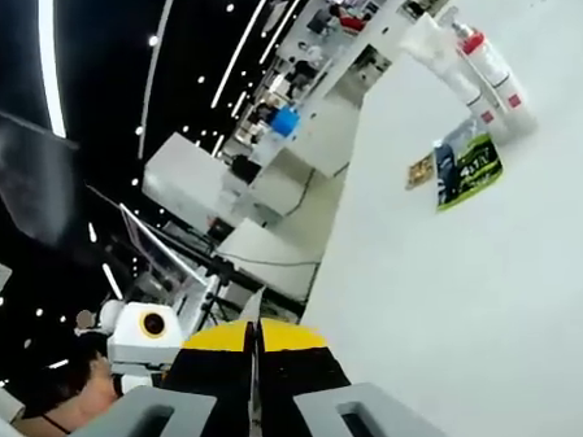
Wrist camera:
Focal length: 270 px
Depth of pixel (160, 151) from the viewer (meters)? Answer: 4.4
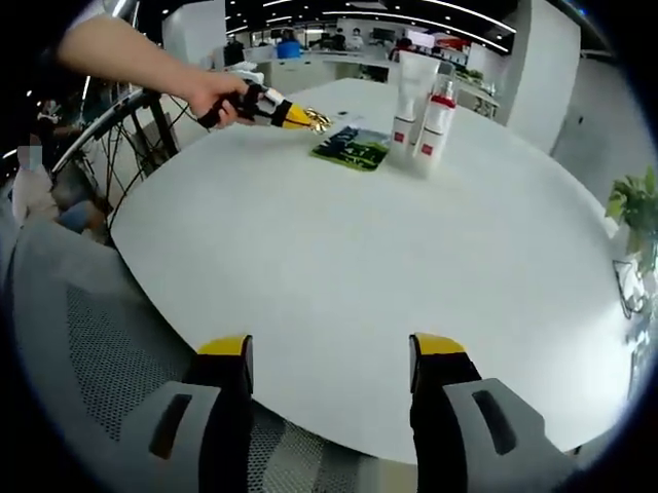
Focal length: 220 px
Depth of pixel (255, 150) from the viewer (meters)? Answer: 0.4
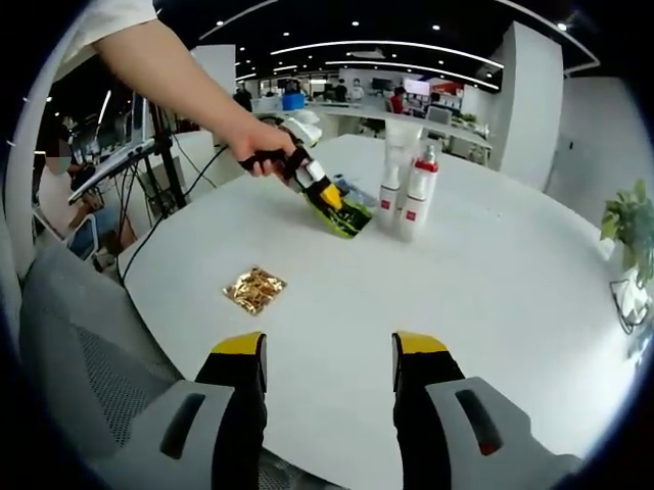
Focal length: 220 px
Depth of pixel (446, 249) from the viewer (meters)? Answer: 0.3
